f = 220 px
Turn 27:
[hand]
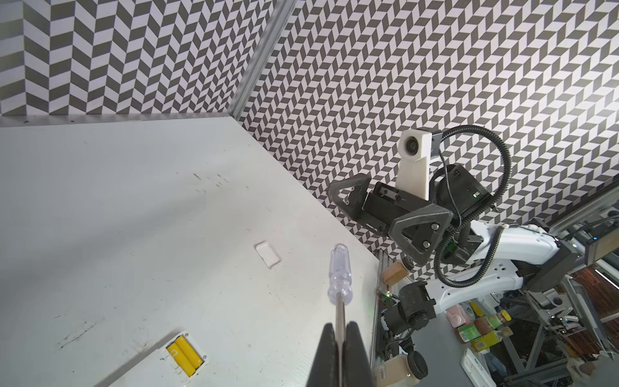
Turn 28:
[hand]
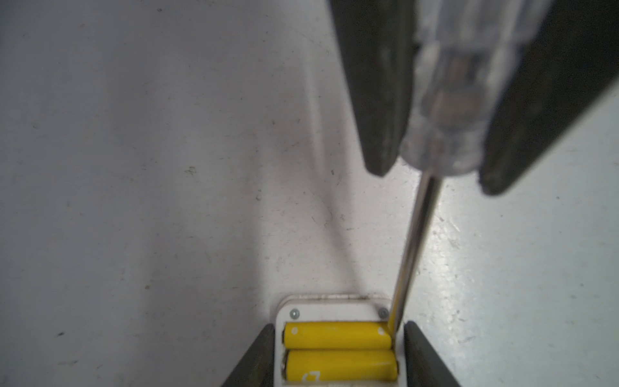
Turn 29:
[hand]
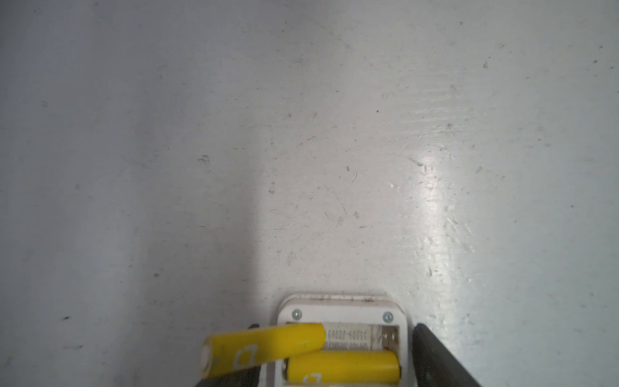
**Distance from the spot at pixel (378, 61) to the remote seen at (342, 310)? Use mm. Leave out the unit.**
117

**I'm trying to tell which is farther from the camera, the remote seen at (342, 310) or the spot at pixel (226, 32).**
spot at pixel (226, 32)

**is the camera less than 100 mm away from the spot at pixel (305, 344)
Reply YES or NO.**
YES.

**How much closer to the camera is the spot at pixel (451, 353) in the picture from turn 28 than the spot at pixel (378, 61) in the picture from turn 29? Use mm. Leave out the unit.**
20

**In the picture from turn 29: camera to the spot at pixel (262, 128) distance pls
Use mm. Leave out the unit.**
111

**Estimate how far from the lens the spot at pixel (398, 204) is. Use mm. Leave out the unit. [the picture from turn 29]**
105

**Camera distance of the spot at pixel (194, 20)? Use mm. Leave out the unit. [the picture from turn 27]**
456

